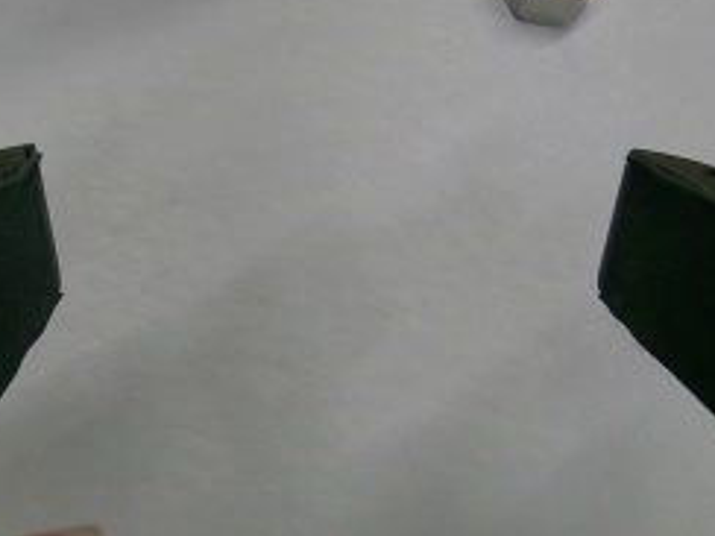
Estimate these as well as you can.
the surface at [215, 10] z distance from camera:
0.16m
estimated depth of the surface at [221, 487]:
0.12m
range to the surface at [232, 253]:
0.14m
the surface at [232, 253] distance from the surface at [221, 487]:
0.05m
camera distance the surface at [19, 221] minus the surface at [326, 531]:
-0.04m
